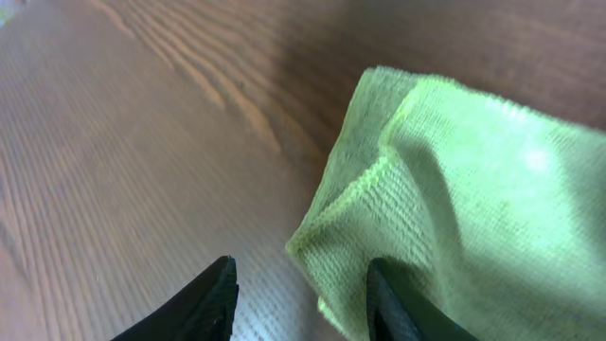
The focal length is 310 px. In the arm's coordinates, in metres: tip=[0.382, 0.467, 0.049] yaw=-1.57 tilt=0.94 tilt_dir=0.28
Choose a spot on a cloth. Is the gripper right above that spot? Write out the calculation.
Cloth: pixel (461, 193)
Going straight down, the gripper lands at: (341, 293)
Error right in the image ≈ 0.052 m
Error up in the image ≈ 0.028 m
Image right, in the arm's axes = (cos(yaw), sin(yaw)) = (cos(-1.57), sin(-1.57)) = (0.001, -1.000)
Image up, in the arm's axes = (-sin(yaw), cos(yaw)) = (1.000, 0.001)
Move = error right · image right + error up · image up = 0.052 · (0.001, -1.000) + 0.028 · (1.000, 0.001) = (0.028, -0.052) m
Target = tip + move = (0.382, 0.467) + (0.028, -0.052) = (0.410, 0.415) m
Distance to move = √(0.028² + (-0.052)²) = 0.059 m
Lined up (within 0.02 m)? 0.059 ≥ 0.02, so no
